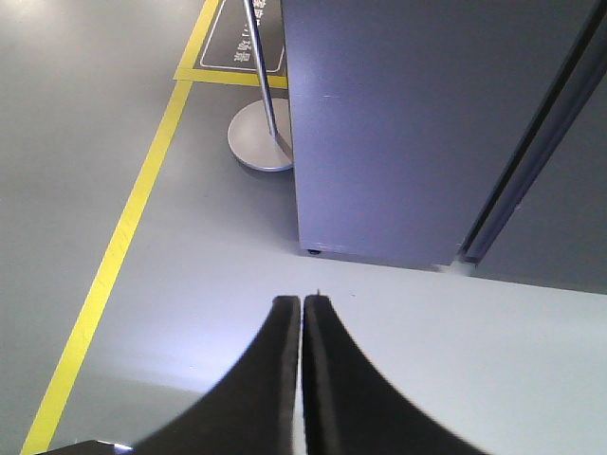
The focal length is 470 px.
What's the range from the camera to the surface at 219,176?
It's about 133.6 centimetres away.
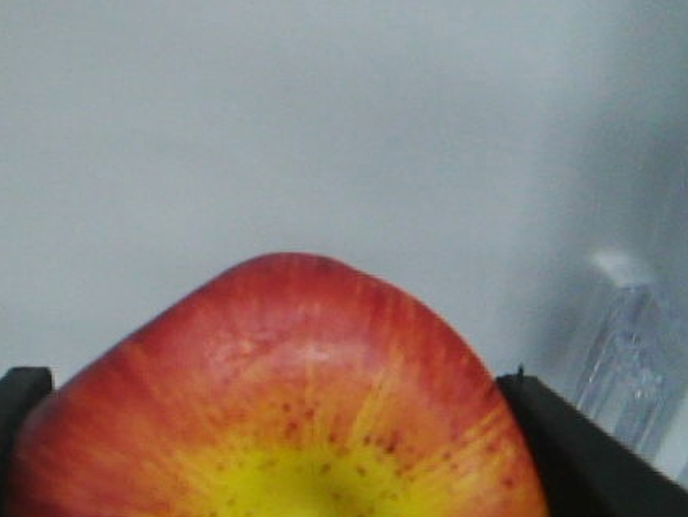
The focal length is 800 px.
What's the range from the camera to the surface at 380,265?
It's about 22.5 centimetres away.
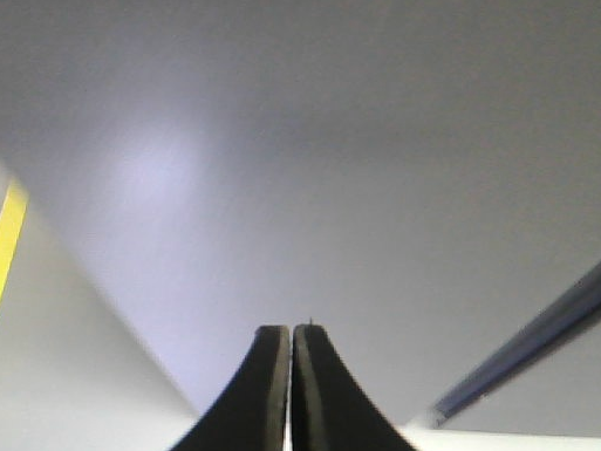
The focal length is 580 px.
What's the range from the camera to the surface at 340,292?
It's about 45.4 centimetres away.
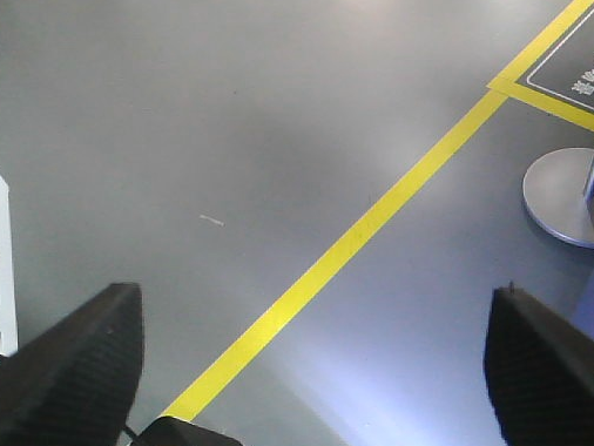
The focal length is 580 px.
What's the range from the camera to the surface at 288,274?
It's about 129.2 centimetres away.
